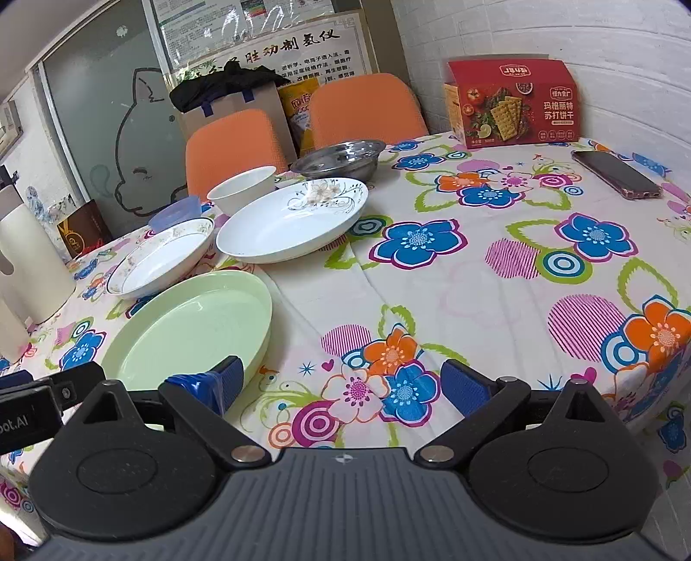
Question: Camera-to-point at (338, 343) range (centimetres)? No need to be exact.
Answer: The depth is 22 cm.

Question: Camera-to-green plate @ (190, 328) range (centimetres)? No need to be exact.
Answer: The depth is 27 cm.

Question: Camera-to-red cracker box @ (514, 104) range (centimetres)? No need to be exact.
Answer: The depth is 41 cm.

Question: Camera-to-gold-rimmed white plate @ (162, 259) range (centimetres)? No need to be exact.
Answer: The depth is 41 cm.

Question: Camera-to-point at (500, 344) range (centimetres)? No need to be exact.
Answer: The depth is 18 cm.

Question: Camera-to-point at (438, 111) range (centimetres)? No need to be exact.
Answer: The depth is 111 cm.

